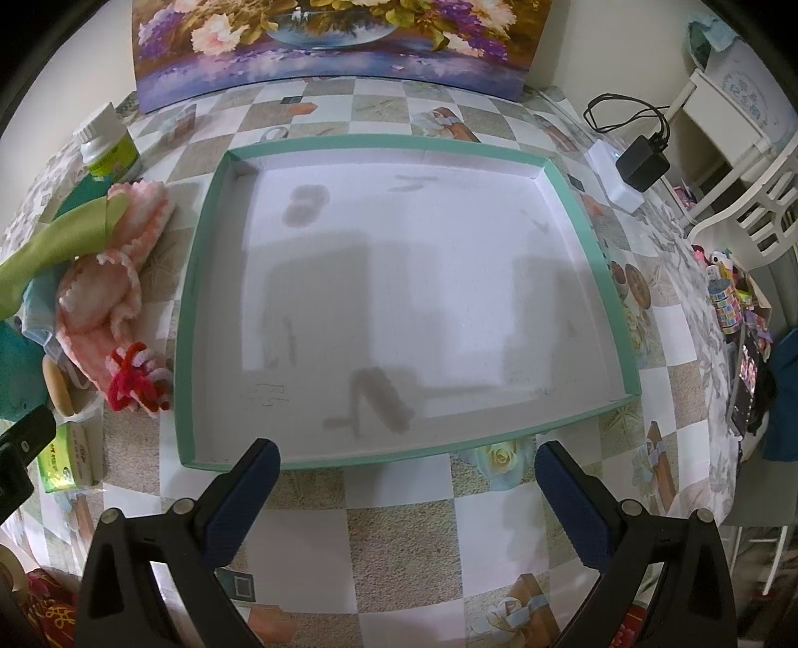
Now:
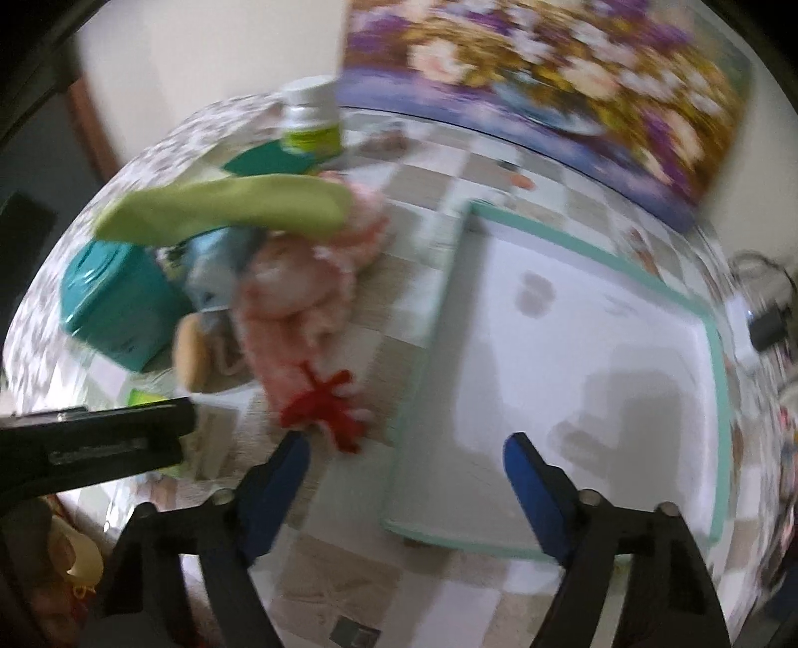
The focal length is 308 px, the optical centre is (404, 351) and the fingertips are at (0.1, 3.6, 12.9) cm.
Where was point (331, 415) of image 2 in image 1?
[134, 385]
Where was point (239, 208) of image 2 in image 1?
[37, 259]
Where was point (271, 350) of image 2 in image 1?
[96, 353]
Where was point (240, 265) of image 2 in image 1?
[53, 300]
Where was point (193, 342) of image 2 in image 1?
[52, 374]
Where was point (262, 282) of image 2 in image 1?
[63, 305]
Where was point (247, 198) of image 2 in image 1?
[40, 248]
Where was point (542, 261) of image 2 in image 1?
[316, 171]
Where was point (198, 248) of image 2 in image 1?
[23, 303]
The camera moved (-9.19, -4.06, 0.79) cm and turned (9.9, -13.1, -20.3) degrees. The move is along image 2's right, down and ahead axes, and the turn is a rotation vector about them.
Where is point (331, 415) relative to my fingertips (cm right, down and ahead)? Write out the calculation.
Same point in image 1: (134, 385)
Lens distortion: too large to triangulate
Estimated depth ≈ 16.8 cm
Right of the camera ≈ -4.1 cm
Down from the camera ≈ 3.7 cm
From the fingertips = (right, down, depth) − fingertips = (-4.1, 3.7, 16.8) − (0.1, 3.6, 12.9) = (-4.2, 0.1, 3.9) cm
Between the fingers? no
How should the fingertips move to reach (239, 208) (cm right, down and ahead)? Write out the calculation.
Same point in image 1: (37, 259)
Lens distortion: too large to triangulate
Estimated depth ≈ 12.9 cm
Right of the camera ≈ -8.4 cm
Down from the camera ≈ -7.3 cm
From the fingertips = (right, down, depth) − fingertips = (-8.4, -7.3, 12.9) − (0.1, 3.6, 12.9) = (-8.5, -10.9, 0.0) cm
Between the fingers? no
